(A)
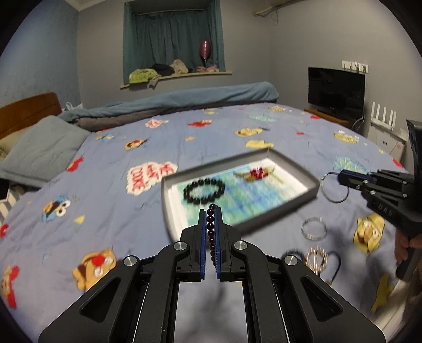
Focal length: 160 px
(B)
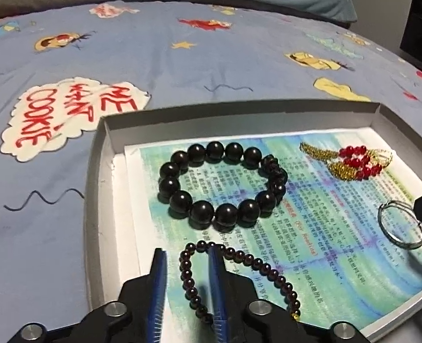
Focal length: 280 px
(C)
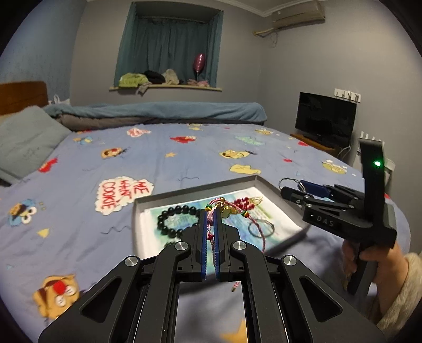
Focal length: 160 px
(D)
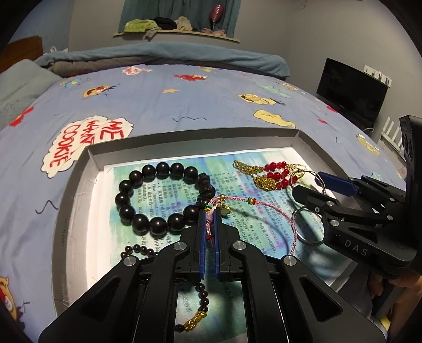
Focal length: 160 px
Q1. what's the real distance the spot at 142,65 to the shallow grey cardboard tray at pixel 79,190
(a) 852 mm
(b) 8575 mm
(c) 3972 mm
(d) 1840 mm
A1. (a)

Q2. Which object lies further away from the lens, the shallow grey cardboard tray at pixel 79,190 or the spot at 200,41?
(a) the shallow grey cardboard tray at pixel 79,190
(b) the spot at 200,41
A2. (b)

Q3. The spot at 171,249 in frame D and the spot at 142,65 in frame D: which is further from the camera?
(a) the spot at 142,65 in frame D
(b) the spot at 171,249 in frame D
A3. (a)

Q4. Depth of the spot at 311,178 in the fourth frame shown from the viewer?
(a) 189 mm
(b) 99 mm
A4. (a)

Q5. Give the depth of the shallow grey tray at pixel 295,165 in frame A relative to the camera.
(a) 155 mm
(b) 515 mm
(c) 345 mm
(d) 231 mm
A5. (c)

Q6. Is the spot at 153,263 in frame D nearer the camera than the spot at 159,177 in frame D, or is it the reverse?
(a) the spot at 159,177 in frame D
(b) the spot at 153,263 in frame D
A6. (b)

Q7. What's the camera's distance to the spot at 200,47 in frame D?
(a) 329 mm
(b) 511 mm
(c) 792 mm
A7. (c)

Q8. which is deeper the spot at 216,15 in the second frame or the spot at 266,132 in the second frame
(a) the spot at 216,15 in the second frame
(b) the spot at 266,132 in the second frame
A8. (a)

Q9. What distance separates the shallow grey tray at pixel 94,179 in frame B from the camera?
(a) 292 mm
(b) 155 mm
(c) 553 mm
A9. (b)

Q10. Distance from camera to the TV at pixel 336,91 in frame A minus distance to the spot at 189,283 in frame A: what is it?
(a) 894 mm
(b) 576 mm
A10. (a)

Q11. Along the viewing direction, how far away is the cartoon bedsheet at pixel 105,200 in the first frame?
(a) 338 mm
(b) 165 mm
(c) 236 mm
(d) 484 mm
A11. (a)

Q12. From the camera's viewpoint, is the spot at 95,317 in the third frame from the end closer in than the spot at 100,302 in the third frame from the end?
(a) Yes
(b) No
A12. (a)

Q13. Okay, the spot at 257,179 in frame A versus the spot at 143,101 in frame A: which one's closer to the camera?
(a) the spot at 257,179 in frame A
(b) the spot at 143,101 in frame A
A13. (a)

